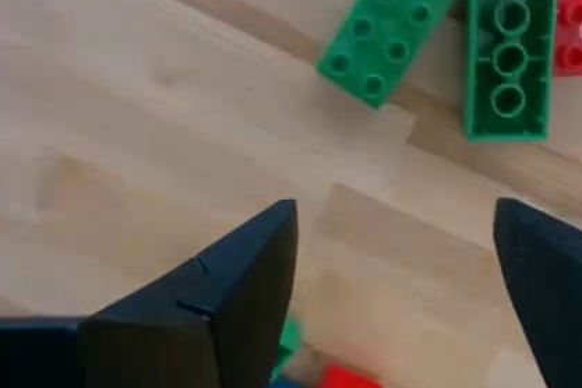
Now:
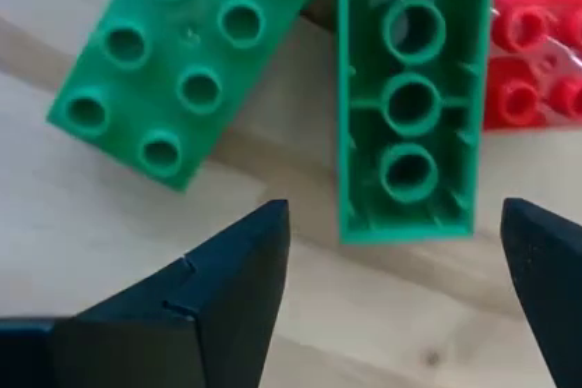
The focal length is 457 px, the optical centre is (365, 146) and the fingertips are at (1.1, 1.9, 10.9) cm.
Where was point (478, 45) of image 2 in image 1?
[549, 24]
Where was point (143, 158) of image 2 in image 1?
[364, 88]
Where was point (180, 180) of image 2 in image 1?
[379, 102]
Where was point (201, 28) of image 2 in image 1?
[399, 19]
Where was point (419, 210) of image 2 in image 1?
[514, 123]
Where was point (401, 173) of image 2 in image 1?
[504, 100]
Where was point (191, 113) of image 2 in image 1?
[391, 63]
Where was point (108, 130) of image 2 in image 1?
[348, 73]
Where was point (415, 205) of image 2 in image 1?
[512, 120]
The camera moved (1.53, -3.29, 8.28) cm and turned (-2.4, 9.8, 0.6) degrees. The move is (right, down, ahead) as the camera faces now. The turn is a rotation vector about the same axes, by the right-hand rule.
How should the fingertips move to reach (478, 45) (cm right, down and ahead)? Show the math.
In image 1: (549, 24)
Lens distortion: small
With the camera's turn undone = (549, 24) rotated by (2.4, -9.8, -0.6) degrees = (464, 9)
Shift in y = 9 - 45 = -36 px
Pixels from centre = 9 - 146 = -137 px
Depth = (focal length · move down - pixels from centre · move ahead) / shift = (457 · (-3.29) - (-137) · 8.28) / (-36) = (-1503.53 - (-1134.36)) / (-36) = -369.17 / (-36) = 10.3 cm
Right of the camera = (x - centre x) · depth / focal length = (478 - 365) · 10.3 / 457 = 2.5 cm
Down from the camera = (y - centre y) · depth / focal length = (45 - 146) · 10.3 / 457 = -2.3 cm
From the fingertips = (right, down, depth) - fingertips = (2.5, -2.3, 10.3) - (1.1, 1.9, 10.9) = (1.4, -4.2, -0.6) cm
Would closing now pinch that exact spot? no
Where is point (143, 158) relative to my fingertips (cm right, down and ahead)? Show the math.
In image 1: (364, 88)
Lens distortion: small
With the camera's turn undone = (364, 88) rotated by (2.4, -9.8, -0.6) degrees = (284, 68)
Shift in x = 284 - 143 = 141 px
Pixels from centre = 284 - 365 = -81 px
Depth = (focal length · move right - pixels from centre · move ahead) / shift = (457 · 1.53 - (-81) · 8.28) / 141 = (699.21 - (-670.68)) / 141 = 1369.89 / 141 = 9.7 cm
Right of the camera = (x - centre x) · depth / focal length = (143 - 365) · 9.7 / 457 = -4.7 cm
Down from the camera = (y - centre y) · depth / focal length = (158 - 146) · 9.7 / 457 = 0.3 cm
From the fingertips = (right, down, depth) - fingertips = (-4.7, 0.3, 9.7) - (1.1, 1.9, 10.9) = (-5.8, -1.6, -1.2) cm
Would closing now pinch that exact spot? no
